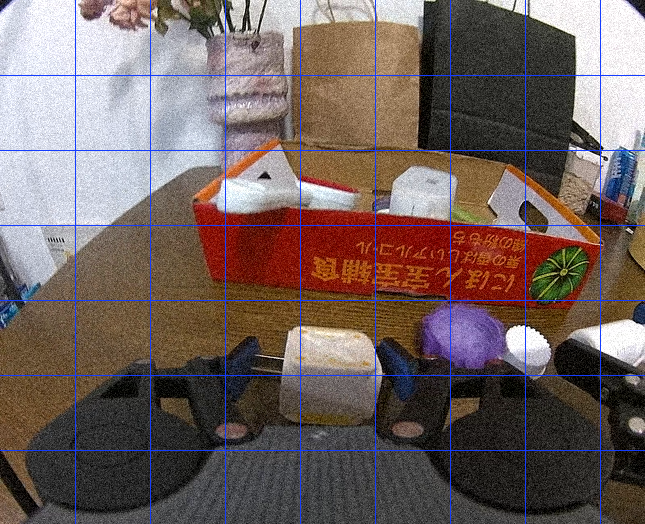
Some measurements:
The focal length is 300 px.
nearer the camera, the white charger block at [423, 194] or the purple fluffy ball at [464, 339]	the purple fluffy ball
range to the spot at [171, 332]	19 cm
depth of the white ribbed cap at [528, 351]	15 cm
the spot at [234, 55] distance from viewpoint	34 cm
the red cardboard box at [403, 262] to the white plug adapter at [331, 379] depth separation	8 cm
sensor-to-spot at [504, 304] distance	21 cm
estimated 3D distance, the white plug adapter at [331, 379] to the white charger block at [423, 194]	13 cm
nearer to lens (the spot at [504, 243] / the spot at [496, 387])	the spot at [496, 387]
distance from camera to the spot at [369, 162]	38 cm
